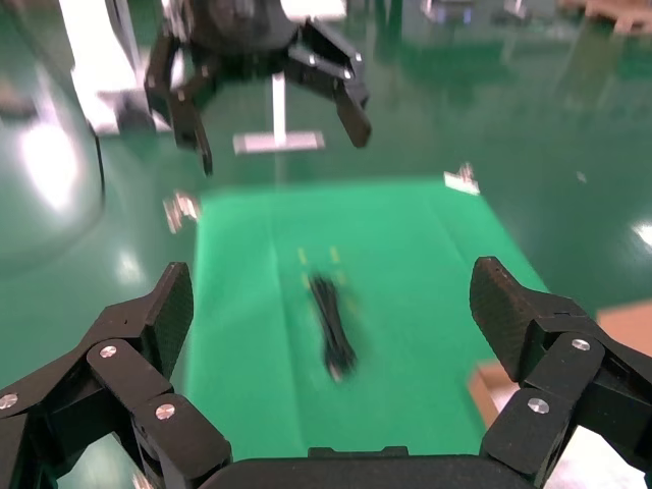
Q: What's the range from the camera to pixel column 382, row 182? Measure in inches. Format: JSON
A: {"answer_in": 37.9}
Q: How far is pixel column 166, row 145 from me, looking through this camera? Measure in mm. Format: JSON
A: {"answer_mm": 1016}
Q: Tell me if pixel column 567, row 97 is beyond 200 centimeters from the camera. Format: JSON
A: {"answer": false}
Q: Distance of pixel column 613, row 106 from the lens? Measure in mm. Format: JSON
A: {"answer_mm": 1362}
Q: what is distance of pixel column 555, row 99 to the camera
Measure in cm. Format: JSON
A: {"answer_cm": 136.8}
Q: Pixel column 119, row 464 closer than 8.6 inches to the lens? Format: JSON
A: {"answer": false}
